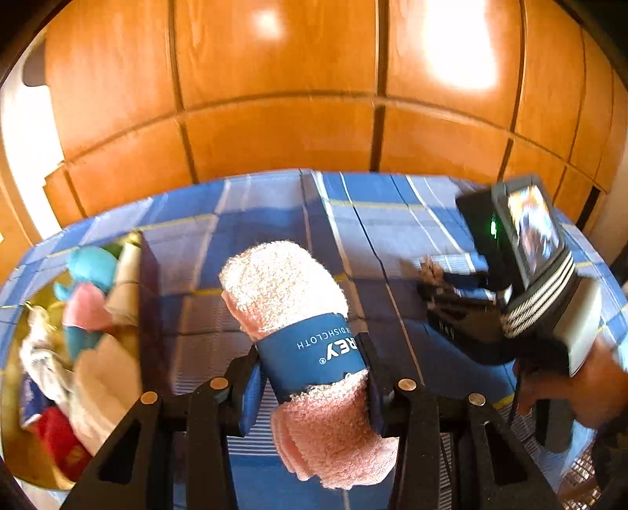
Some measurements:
the surface at (291,442) distance from viewpoint (meters)	0.081
can see the blue checked bedspread	1
the rolled pink dishcloth at (287,286) distance to camera (meters)	0.103
